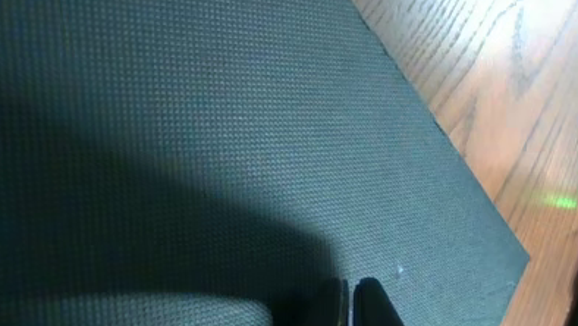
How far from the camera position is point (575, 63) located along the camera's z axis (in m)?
0.341

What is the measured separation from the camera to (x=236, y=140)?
0.303ft

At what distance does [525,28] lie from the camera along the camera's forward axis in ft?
0.972

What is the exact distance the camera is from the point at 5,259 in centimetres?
7.4

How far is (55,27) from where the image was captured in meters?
0.075

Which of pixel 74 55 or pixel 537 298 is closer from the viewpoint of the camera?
pixel 74 55

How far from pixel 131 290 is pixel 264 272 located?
0.024m

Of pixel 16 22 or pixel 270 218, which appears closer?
pixel 16 22

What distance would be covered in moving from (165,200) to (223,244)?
0.045 feet

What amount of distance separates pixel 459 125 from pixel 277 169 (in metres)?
0.192

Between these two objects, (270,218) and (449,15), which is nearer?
(270,218)

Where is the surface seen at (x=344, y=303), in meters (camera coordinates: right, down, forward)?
(0.010, 0.024, 0.082)

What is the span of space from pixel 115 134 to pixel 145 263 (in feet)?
0.073

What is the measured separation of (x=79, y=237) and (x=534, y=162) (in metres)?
0.306

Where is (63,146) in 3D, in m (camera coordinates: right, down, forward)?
(-0.034, -0.003, 0.078)

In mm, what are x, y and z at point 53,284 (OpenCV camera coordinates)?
(-35, 18, 77)

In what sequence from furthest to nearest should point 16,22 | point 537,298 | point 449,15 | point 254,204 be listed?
1. point 537,298
2. point 449,15
3. point 254,204
4. point 16,22

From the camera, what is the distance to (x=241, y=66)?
0.092 m

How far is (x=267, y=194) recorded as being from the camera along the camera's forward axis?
9.6cm

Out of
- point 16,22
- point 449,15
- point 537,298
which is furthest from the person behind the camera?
point 537,298

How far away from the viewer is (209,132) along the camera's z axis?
0.089 m

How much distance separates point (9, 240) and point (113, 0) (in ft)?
0.129

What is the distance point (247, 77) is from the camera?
0.093m
